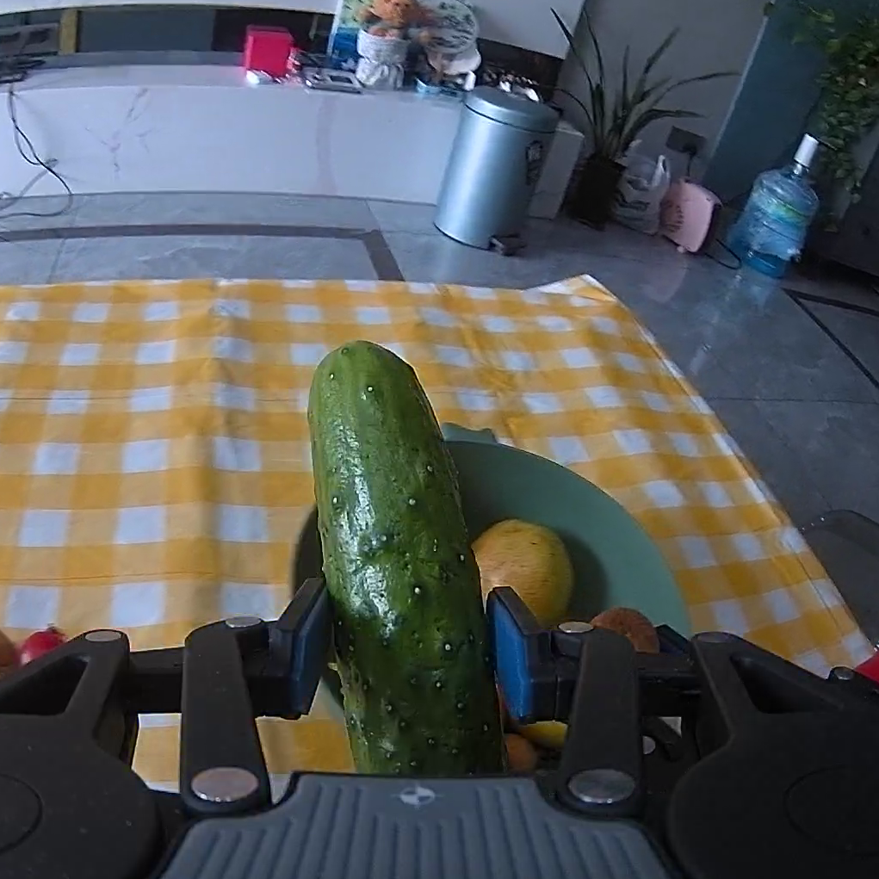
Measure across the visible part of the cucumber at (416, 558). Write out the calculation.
Actual size ≈ 3.4 cm
Edge pixels: (321, 574), (472, 550)
Size in pixels = √((472 - 321)² + (574 - 550)²) = 153 px
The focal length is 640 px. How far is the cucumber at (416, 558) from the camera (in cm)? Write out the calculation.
Distance = focal length × actual size / size in pixels = 640 × 3.4 / 153 = 14.2 cm
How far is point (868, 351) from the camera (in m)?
1.96
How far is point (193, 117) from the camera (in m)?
1.41
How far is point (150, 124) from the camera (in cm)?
138.8
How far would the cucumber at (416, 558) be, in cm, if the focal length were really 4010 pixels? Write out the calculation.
Distance = focal length × actual size / size in pixels = 4010 × 3.4 / 153 = 89.1 cm
